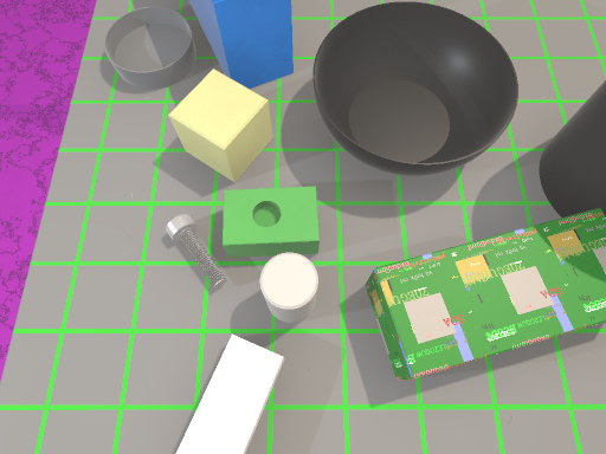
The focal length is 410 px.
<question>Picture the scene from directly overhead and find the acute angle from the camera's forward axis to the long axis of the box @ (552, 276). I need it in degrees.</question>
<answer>75 deg.</answer>
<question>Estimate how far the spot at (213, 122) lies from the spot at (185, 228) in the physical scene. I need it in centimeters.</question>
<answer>7 centimetres.</answer>
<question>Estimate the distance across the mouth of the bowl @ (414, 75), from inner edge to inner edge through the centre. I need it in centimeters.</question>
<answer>14 centimetres.</answer>
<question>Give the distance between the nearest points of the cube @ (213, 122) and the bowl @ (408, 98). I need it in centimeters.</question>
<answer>3 centimetres.</answer>
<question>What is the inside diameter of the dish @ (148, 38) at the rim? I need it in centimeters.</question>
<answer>7 centimetres.</answer>
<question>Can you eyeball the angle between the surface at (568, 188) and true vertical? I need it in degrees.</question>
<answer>2 deg.</answer>
